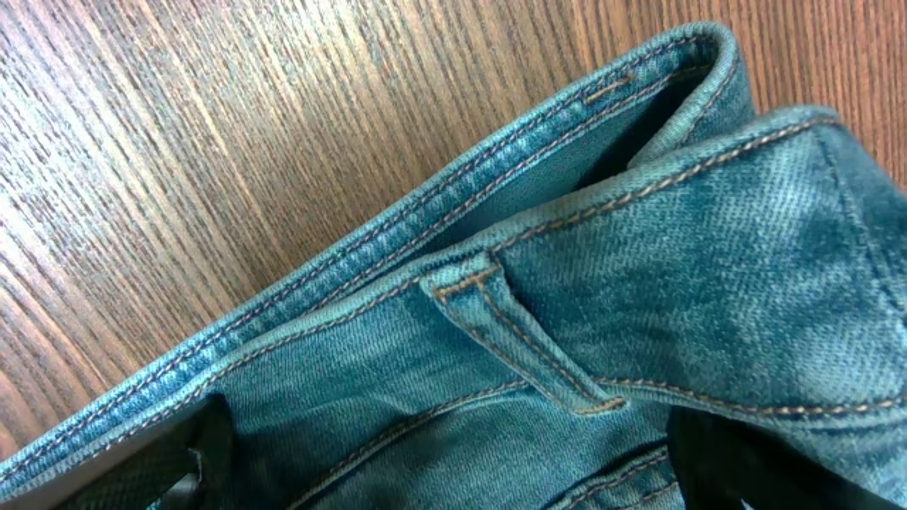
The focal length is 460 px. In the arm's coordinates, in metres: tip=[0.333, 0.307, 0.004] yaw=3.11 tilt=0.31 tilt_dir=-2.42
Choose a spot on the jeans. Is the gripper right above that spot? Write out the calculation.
Jeans: pixel (492, 373)
Spot straight below the gripper: (442, 396)
Offset right in the image ≈ 0.011 m
Offset up in the image ≈ 0.006 m
Image right, in the arm's axes = (cos(yaw), sin(yaw)) = (cos(3.11), sin(3.11)) = (-1.000, 0.032)
Image up, in the arm's axes = (-sin(yaw), cos(yaw)) = (-0.032, -1.000)
Move = offset right * image right + offset up * image up = 0.011 * (-1.000, 0.032) + 0.006 * (-0.032, -1.000) = (-0.011, -0.006) m
Target = tip + move = (0.333, 0.307) + (-0.011, -0.006) = (0.322, 0.301) m
Length of the move = sqrt((-0.011)^2 + (-0.006)^2) = 0.013 m
Lined up (within 0.02 m)? 0.013 < 0.02, so yes
